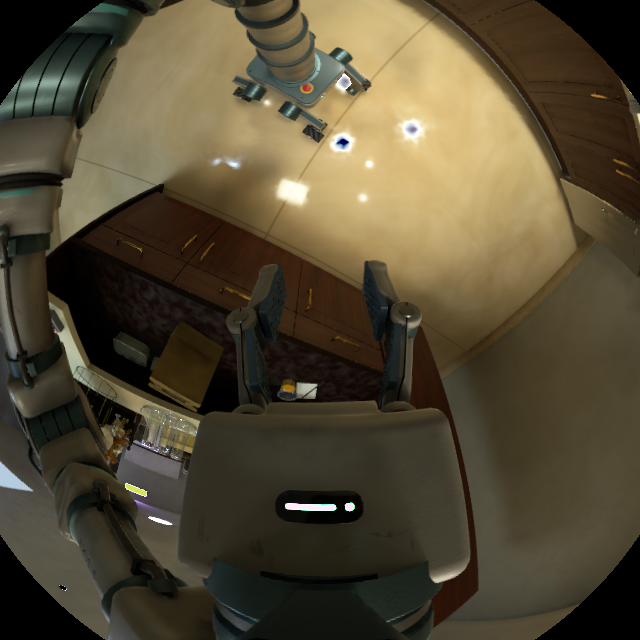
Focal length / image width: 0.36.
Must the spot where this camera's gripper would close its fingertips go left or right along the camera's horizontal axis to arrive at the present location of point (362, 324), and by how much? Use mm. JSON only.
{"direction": "right", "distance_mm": 237}

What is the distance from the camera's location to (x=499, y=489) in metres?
1.212

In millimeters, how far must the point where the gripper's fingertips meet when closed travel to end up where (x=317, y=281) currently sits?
1200

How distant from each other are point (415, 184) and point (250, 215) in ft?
3.344

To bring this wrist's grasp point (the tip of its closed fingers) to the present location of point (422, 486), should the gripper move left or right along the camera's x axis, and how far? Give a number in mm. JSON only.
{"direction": "right", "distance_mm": 21}

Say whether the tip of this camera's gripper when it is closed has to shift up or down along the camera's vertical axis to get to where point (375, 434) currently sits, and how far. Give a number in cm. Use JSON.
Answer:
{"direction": "down", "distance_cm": 4.5}

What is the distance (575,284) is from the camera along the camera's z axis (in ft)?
3.969

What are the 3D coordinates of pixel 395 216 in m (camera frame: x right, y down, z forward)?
(0.468, -0.641, 1.290)

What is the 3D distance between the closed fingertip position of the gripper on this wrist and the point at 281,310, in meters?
0.028

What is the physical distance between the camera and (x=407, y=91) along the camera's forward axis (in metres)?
0.741

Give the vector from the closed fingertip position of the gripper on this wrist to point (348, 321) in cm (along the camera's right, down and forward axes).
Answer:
(14.9, 2.5, 109.5)

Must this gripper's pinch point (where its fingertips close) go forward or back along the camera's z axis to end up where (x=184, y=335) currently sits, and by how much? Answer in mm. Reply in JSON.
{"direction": "forward", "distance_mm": 660}

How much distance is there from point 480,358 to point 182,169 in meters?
3.053

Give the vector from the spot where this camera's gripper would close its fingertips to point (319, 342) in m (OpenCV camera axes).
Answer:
(-0.004, 0.115, 0.870)

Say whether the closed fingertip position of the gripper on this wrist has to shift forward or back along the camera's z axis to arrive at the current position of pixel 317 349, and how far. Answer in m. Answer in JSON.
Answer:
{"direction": "forward", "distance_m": 0.803}

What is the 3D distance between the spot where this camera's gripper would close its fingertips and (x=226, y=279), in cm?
90.3

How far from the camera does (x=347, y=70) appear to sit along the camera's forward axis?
21.10 inches

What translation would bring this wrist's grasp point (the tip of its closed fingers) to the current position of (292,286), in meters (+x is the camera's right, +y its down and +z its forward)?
(-0.141, -0.152, 1.024)

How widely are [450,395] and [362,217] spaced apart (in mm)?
2094

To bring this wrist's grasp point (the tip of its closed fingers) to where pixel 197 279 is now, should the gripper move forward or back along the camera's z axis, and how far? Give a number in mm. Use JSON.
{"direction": "forward", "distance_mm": 699}
